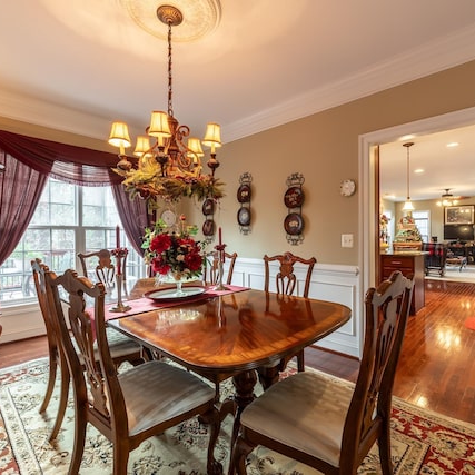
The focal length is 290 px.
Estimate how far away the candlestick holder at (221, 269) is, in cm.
225.6
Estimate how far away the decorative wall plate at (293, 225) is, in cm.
325.6
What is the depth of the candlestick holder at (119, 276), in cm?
175.2
